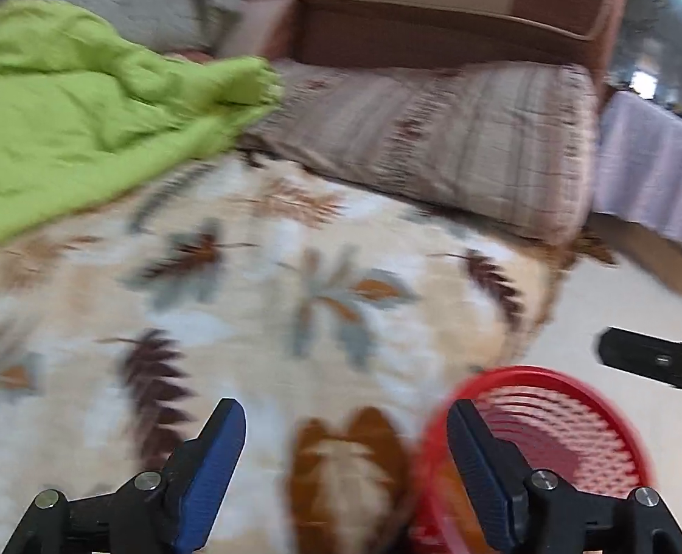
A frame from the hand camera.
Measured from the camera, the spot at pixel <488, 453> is 0.082 m away.
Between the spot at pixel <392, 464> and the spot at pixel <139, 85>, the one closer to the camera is the spot at pixel <392, 464>.
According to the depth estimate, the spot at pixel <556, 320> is 1.025 m from the camera.
